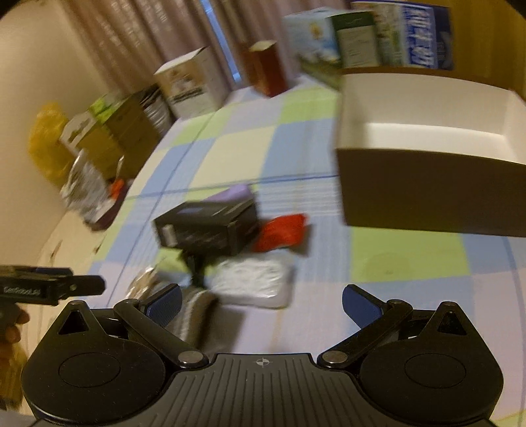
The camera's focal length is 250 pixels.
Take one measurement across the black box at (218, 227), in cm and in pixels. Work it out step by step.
Real size ~ 14.1 cm
Edge pixels: (156, 230), (259, 226)
Apparent size = sqrt((259 - 156)**2 + (230 - 226)**2) = 103 px
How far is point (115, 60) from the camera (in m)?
1.306
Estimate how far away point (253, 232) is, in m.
0.315
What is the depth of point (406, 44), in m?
0.396
